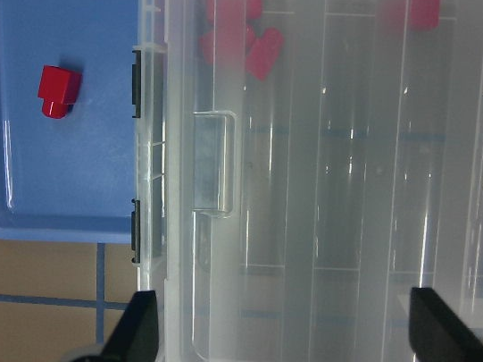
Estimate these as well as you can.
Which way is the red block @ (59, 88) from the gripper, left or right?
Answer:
Left
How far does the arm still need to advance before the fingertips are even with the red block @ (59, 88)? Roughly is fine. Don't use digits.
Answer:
Thirty-two centimetres
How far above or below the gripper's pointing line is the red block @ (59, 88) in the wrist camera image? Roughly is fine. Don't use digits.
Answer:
Up by nine centimetres
